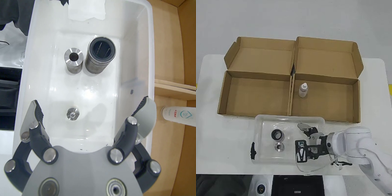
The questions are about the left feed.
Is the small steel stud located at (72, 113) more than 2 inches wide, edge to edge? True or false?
False.

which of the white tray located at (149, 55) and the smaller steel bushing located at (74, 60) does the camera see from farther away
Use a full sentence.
Of the white tray located at (149, 55) and the smaller steel bushing located at (74, 60), the more distant from the viewpoint is the smaller steel bushing.

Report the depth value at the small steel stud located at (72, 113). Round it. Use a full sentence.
The distance between the lens and the small steel stud located at (72, 113) is 7 inches.

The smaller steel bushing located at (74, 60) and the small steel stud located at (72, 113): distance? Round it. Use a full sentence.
Between the smaller steel bushing located at (74, 60) and the small steel stud located at (72, 113), the distance is 4 inches.

